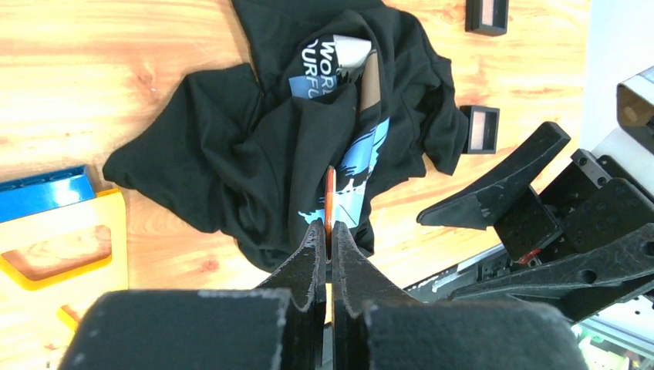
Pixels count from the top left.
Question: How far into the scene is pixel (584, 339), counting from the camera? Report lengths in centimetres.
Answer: 87.3

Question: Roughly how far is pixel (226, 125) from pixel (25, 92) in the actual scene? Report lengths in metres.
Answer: 0.136

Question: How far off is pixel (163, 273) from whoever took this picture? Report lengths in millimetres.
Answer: 299

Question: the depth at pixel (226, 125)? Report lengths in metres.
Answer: 0.285

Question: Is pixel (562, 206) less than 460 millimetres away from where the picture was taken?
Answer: yes

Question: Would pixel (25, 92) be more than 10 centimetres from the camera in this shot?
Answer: yes

